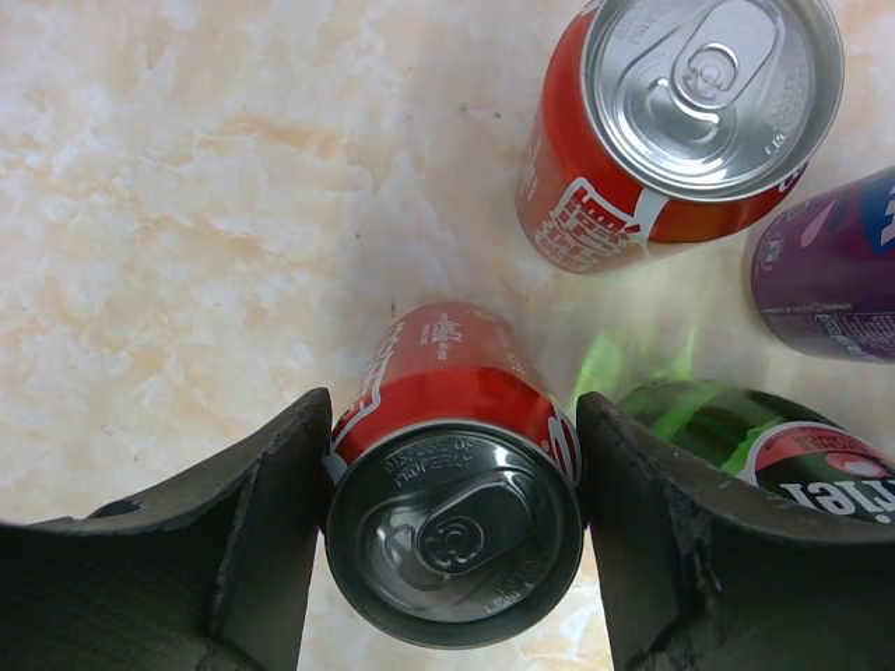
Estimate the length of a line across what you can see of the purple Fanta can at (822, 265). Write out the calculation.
Actual size ~ 5.6 cm
Opposite edges: (822, 196), (822, 355)
Size in the image = 355 - 196 = 159 px
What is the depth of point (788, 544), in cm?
5.2
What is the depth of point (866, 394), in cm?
22.4
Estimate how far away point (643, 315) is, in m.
0.226
